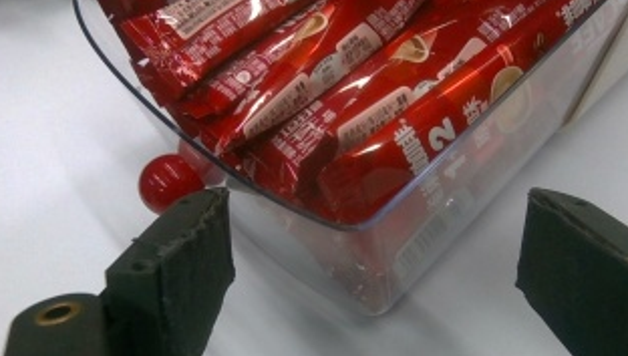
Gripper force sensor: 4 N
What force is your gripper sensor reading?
4 N
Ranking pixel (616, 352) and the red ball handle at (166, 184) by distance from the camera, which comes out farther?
the red ball handle at (166, 184)
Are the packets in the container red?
Yes, the packets are red.
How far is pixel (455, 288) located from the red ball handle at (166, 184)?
3.6 in
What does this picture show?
It shows a clear plastic container of red stick packets on a white surface, with dark gripper fingers in the foreground.
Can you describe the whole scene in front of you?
A clear plastic container filled with shiny red stick packets sits on a white surface. A glossy red ball sticks out from the front of the container. My dark gripper fingers are visible at the lower left and right edges of the view.
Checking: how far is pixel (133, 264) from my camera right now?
2.6 in
